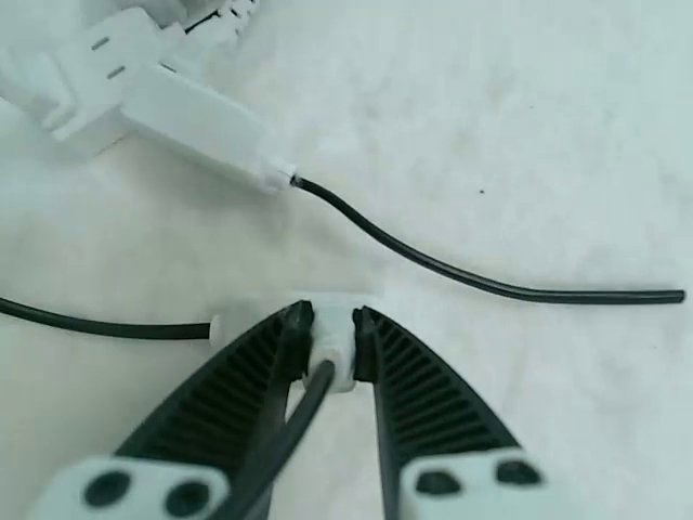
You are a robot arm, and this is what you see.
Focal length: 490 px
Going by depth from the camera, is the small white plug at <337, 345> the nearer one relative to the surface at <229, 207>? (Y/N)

Y

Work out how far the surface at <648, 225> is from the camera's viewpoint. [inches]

about 6 in

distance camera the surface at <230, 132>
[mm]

about 142 mm

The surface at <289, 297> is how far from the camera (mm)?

about 161 mm

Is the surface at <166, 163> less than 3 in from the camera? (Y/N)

N

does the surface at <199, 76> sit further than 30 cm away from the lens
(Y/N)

N

